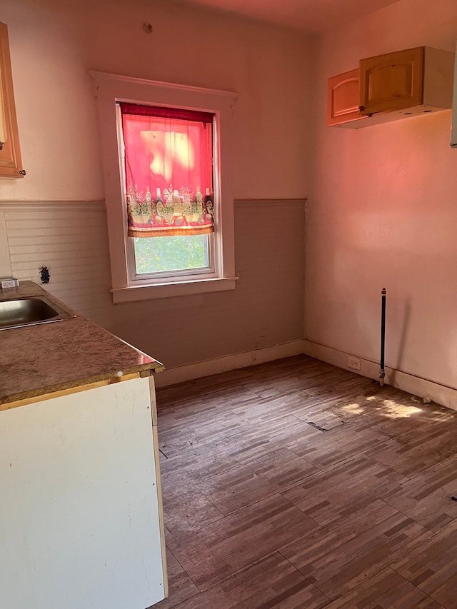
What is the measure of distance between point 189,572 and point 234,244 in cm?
257

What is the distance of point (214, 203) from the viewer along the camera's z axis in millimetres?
3674

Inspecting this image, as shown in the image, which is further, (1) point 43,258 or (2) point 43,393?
(1) point 43,258

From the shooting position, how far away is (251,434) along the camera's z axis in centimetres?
286

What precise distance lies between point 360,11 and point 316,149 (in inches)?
42.2

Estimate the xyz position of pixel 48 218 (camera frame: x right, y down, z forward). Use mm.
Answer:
(-1207, -581, 2963)

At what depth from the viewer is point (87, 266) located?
316 cm

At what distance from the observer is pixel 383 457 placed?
255 centimetres

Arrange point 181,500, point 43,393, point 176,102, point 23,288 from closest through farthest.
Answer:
point 43,393 < point 181,500 < point 23,288 < point 176,102

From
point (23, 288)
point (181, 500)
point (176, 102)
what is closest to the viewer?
point (181, 500)

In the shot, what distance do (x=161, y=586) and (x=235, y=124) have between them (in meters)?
3.24

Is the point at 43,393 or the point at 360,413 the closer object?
the point at 43,393

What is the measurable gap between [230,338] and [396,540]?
2.24 m

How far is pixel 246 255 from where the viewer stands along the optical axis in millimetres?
3881

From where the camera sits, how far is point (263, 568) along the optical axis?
5.89ft

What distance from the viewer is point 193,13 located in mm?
3285

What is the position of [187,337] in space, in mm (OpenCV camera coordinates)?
(-343, 274, 3678)

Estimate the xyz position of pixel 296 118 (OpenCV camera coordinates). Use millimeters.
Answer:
(613, -1670, 3965)

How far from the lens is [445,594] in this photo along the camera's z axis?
165 centimetres

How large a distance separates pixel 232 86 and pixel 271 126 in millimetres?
483

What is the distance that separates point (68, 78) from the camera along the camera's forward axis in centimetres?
291

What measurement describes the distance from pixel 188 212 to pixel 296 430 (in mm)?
1858

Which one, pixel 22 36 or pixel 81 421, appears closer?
pixel 81 421
